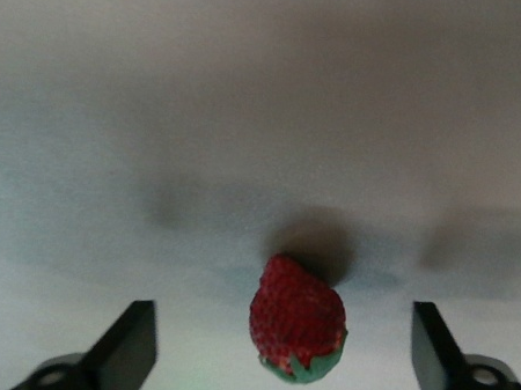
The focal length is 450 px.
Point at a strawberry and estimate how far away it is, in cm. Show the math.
Location: (298, 314)
Edge pixels: (255, 295), (340, 357)
Size in pixels = sqrt((340 - 255)^2 + (357 - 295)^2) = 105 px
True size ≈ 3.3 cm
Depth = focal length * true size / size in pixels = 450 * 3.3 / 105 = 14.1 cm
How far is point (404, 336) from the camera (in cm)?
16.6
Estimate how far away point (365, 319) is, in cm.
16.2
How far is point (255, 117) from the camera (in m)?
0.108
